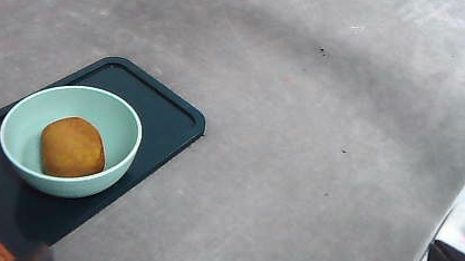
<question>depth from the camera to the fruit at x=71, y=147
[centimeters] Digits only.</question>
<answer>46.2</answer>
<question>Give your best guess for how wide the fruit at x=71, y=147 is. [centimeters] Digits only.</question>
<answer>5.6</answer>
